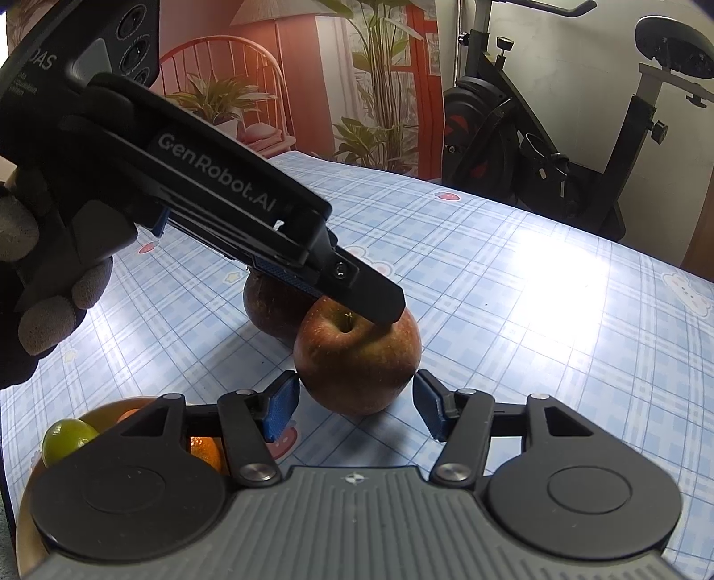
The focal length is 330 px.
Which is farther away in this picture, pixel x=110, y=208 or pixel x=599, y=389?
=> pixel x=599, y=389
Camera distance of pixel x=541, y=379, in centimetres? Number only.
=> 16.8
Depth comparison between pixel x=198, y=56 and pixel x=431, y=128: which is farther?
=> pixel x=431, y=128
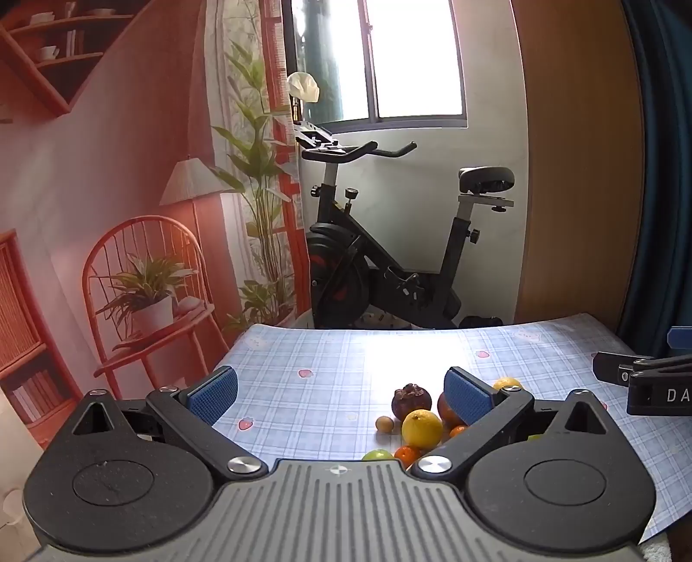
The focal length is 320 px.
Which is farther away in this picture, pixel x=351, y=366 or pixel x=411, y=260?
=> pixel x=411, y=260
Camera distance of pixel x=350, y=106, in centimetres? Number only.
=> 155.0
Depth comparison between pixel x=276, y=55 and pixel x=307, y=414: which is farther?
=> pixel x=276, y=55
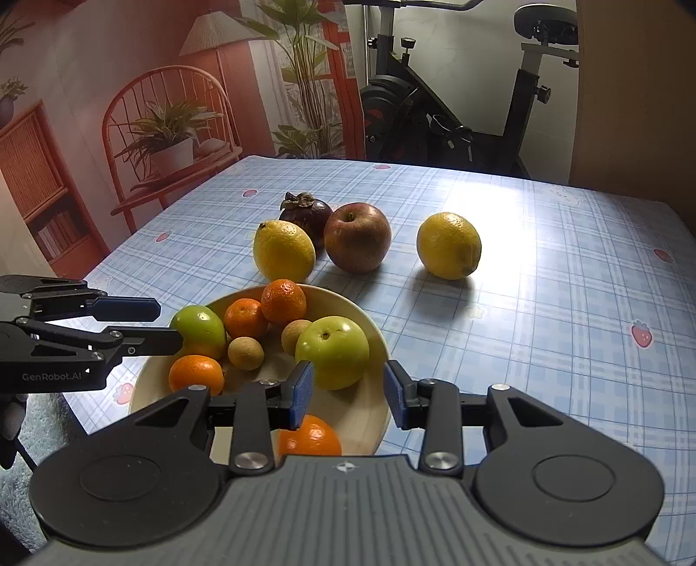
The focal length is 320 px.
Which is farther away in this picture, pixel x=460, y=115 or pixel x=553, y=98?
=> pixel x=460, y=115
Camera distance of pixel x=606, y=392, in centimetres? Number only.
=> 16.8
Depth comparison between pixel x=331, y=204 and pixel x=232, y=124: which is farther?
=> pixel x=232, y=124
